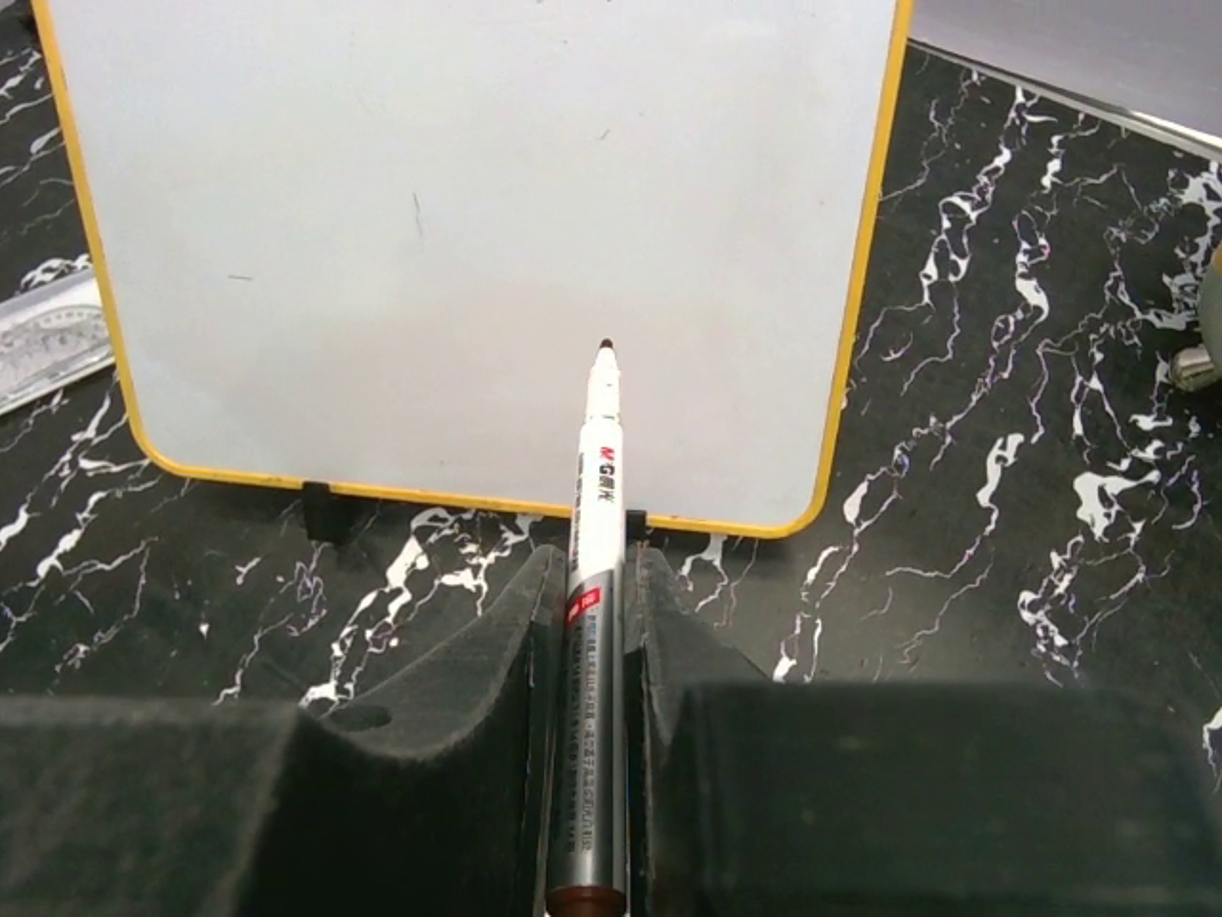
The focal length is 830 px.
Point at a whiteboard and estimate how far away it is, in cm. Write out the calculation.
Position in the image: (415, 191)
Edge pixels: (98, 267), (862, 267)
Span in pixels = 862 - 98 = 764 px
True span: about 34.6 cm
Distance from the camera = focal length * true span / span in pixels = 830 * 34.6 / 764 = 37.6 cm
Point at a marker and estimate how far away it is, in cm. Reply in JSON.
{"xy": [589, 763], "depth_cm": 11.0}
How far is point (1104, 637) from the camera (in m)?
0.408
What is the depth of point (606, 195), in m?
0.343
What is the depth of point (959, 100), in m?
0.585
